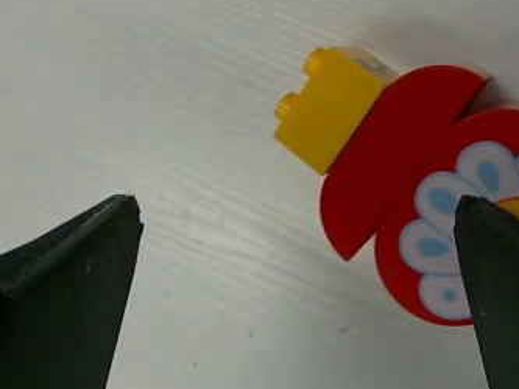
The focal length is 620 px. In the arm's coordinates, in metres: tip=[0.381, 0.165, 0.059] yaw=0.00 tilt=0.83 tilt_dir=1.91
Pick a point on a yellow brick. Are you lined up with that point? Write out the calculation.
Yellow brick: at (321, 114)
Spot straight below the gripper: (326, 190)
Error right in the picture ≈ -0.001 m
Error up in the picture ≈ 0.022 m
Picture right, in the arm's axes = (cos(yaw), sin(yaw)) = (cos(0.00), sin(0.00)) = (1.000, 0.000)
Picture up, in the arm's axes = (-sin(yaw), cos(yaw)) = (0.000, 1.000)
Move = error right × picture right + error up × picture up = -0.001 × (1.000, 0.000) + 0.022 × (0.000, 1.000) = (-0.001, 0.022) m
Target = tip + move = (0.381, 0.165) + (-0.001, 0.022) = (0.380, 0.187) m
Length of the move = √((-0.001)² + 0.022²) = 0.022 m
Lined up (within 0.02 m)? 0.022 ≥ 0.02, so no
